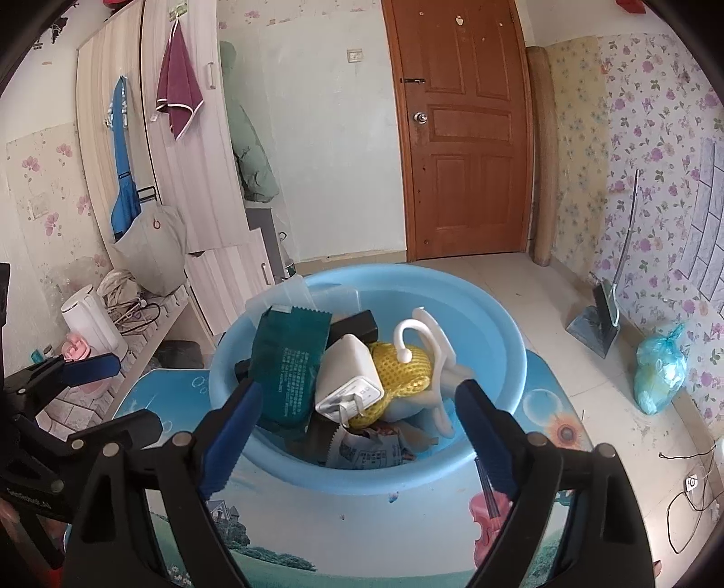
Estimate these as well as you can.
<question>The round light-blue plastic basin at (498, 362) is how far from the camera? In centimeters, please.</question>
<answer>About 19.2 centimetres from the camera.</answer>
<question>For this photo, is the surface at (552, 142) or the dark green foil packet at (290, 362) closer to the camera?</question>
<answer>The dark green foil packet at (290, 362).</answer>
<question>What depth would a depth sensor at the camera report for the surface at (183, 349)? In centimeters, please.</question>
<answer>Roughly 94.4 centimetres from the viewpoint.</answer>
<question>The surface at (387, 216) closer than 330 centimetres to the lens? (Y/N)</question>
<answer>Y</answer>
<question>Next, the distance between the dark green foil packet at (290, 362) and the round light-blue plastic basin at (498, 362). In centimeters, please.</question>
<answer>My estimate is 15.2 centimetres.</answer>
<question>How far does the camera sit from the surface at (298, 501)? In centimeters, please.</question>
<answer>Its depth is about 18.3 centimetres.</answer>
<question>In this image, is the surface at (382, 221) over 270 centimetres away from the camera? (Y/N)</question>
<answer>N</answer>
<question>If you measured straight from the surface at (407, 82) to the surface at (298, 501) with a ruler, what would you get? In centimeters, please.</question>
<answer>Around 164.9 centimetres, point to point.</answer>
